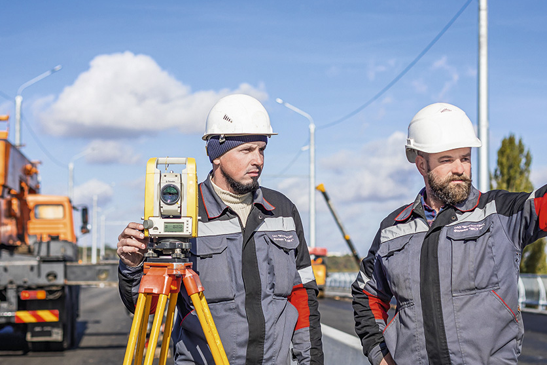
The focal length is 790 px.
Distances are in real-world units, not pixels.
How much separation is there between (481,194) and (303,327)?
3.21ft

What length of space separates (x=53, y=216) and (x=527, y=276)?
16.1 metres

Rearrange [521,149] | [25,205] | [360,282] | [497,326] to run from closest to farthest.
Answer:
[497,326] → [360,282] → [25,205] → [521,149]

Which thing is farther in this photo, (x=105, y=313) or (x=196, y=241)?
(x=105, y=313)

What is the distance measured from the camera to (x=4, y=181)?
13.5 m

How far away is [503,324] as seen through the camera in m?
3.10

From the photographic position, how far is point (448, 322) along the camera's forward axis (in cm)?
312

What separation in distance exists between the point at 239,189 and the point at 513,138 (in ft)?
121

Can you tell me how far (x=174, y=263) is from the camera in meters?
3.12

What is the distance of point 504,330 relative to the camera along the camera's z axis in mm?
3112

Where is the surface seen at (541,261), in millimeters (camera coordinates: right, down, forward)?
(12188, 3571, 35320)

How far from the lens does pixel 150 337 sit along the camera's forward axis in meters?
3.17

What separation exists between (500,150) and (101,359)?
29.5m

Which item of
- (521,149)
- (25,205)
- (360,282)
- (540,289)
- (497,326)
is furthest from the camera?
(521,149)

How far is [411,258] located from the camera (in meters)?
3.27

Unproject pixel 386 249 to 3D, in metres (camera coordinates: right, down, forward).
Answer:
(0.50, 0.29, 3.44)

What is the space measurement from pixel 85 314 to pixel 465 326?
24648 millimetres

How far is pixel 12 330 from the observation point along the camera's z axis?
19398 mm

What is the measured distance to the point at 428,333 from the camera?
10.4ft

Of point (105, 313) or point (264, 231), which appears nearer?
point (264, 231)

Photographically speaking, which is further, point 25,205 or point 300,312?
point 25,205

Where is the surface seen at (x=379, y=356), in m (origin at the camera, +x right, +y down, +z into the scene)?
(0.48, 0.79, 3.56)

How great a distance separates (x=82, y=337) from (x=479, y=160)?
9.57 meters
